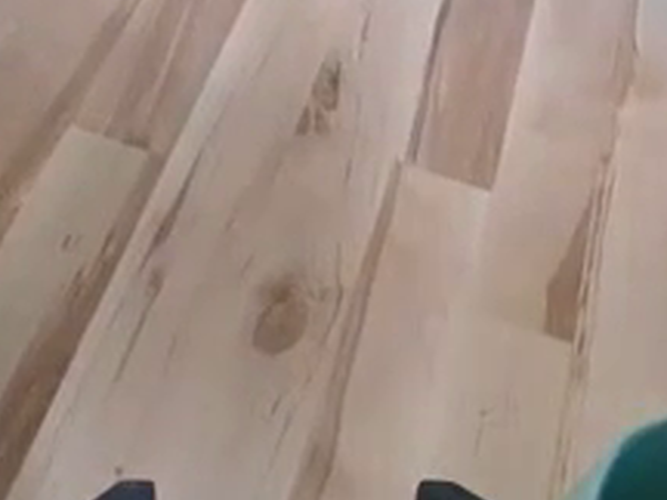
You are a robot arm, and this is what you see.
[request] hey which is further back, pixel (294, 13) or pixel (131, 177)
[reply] Pixel (294, 13)
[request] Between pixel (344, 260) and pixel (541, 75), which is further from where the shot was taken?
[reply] Pixel (541, 75)
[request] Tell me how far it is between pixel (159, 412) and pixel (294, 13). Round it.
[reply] 23 cm
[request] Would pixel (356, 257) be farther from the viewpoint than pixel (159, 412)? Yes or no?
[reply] Yes
